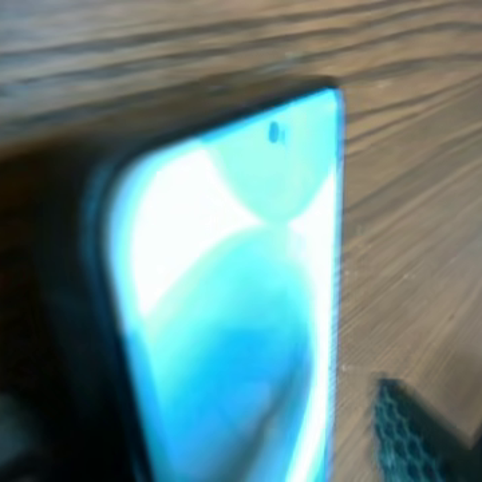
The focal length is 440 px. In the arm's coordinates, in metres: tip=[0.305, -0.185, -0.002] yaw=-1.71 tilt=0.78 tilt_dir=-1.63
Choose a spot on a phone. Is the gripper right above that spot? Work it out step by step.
Phone: at (206, 293)
Going straight down, the gripper lands at: (276, 391)
Gap right in the picture: about -0.015 m
Gap up in the picture: about 0.030 m
Picture right, in the arm's axes = (cos(yaw), sin(yaw)) = (cos(-1.71), sin(-1.71)) = (-0.139, -0.990)
Picture up, in the arm's axes = (-sin(yaw), cos(yaw)) = (0.990, -0.139)
Move = gap right * picture right + gap up * picture up = -0.015 * (-0.139, -0.990) + 0.030 * (0.990, -0.139) = (0.032, 0.011) m
Goal = tip + move = (0.305, -0.185) + (0.032, 0.011) = (0.337, -0.174) m
Distance to move = sqrt(0.032^2 + 0.011^2) = 0.034 m
Lined up (within 0.02 m)? 0.034 >= 0.02, so no
